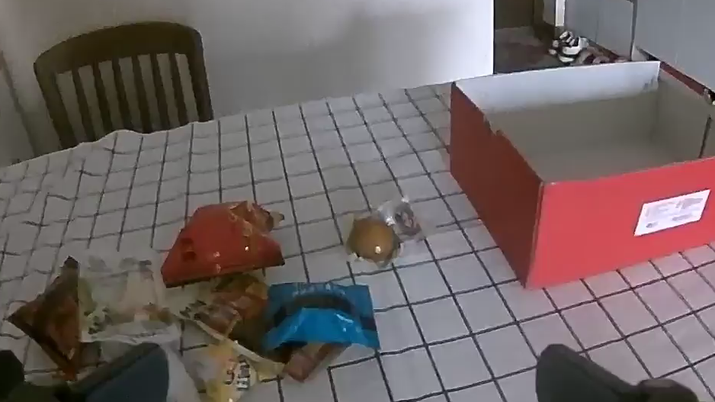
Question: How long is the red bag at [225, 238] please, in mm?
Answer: 91 mm

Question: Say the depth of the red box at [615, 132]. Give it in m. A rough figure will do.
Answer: 0.63 m

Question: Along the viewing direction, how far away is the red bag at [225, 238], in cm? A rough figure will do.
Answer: 47 cm

